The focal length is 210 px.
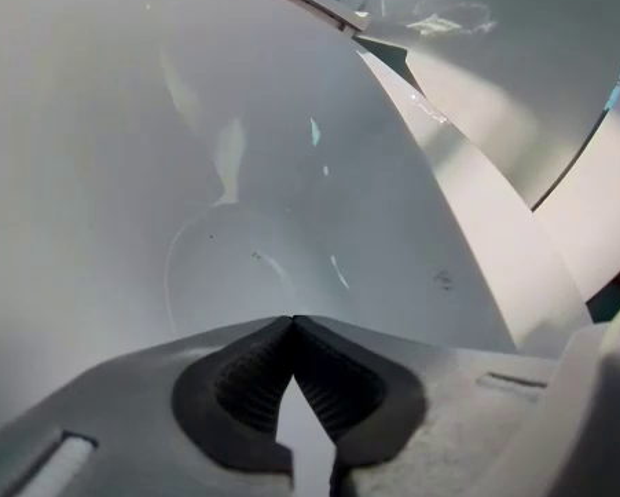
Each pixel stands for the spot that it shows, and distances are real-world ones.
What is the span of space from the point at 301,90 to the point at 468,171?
1.412 feet

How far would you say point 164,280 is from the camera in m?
0.35

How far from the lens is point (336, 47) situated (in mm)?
416

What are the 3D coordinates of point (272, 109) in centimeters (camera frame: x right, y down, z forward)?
(-8.6, -33.3, 42.6)

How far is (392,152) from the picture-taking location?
46.2 cm

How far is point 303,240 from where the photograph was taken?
0.57m

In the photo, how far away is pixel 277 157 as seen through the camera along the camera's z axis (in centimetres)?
48.8

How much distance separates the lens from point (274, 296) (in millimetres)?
467

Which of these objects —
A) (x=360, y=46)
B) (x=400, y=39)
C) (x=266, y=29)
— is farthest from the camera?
(x=400, y=39)

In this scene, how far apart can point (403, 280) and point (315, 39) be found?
654 mm

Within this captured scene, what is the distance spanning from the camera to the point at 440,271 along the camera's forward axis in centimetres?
40.2

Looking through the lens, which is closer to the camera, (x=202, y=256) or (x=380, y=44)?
(x=202, y=256)

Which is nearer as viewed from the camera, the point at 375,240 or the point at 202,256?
the point at 202,256

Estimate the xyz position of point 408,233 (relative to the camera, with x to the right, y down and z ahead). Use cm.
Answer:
(22.2, -3.0, 44.7)

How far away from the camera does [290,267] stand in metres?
0.52

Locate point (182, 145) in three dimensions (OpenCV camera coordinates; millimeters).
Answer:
(-256, -201, 339)

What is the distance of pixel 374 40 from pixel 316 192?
830mm

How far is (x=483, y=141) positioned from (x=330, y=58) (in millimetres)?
491

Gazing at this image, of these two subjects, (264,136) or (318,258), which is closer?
(264,136)

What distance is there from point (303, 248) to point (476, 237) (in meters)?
0.40

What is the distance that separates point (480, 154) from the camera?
1.079 ft

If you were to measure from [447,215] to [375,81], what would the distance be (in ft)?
1.33

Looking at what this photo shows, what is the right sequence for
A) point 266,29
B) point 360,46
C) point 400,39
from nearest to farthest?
1. point 266,29
2. point 360,46
3. point 400,39
